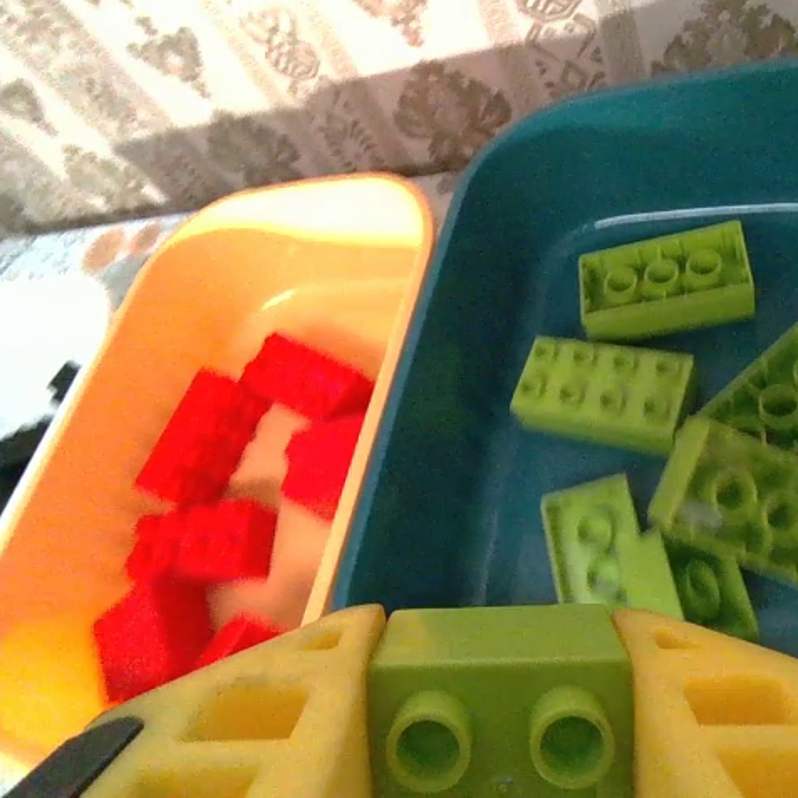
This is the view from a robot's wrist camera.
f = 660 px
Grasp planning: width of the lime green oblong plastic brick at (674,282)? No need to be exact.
The lime green oblong plastic brick at (674,282) is roughly 4 cm across.
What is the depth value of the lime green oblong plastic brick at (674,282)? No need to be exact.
The distance from the camera to the lime green oblong plastic brick at (674,282) is 25 cm.
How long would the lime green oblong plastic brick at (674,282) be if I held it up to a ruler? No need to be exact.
Measured along its longest side, the lime green oblong plastic brick at (674,282) is about 6 cm.
